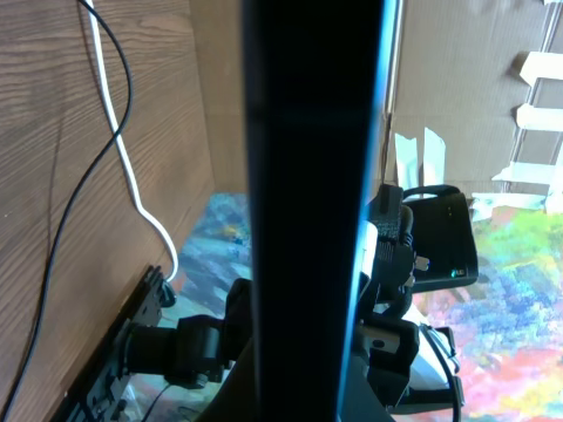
Input: Camera distance of pixel (x=79, y=304)? Give it in cm. Roughly is fine. Leave out the unit.
Output: 46
Input: Give the depth of pixel (x=34, y=220) relative to the camera. Give it in cm. Roughly is fine. Leave out the unit.
Output: 39
Input: From the camera, how far is pixel (x=475, y=133)? Give it in cm. Roughly is fine. Leave out the unit.
Output: 89
Input: How far is pixel (x=529, y=352) to pixel (x=515, y=326)? Give it in cm. Roughly is fine. Leave out the unit.
Output: 14
Input: Could you estimate how far pixel (x=142, y=227) is from the camera? Give it in cm. Roughly is fine. Leave out the unit.
Output: 62
Input: How far away does pixel (x=529, y=352) sit from the point where this was shot? Give it in cm. Roughly is fine. Leave out the unit.
Output: 123
Input: I'm wondering how far pixel (x=544, y=284) is from pixel (x=475, y=133). Give it in cm. Roughly is fine. Leave out the unit.
Output: 54
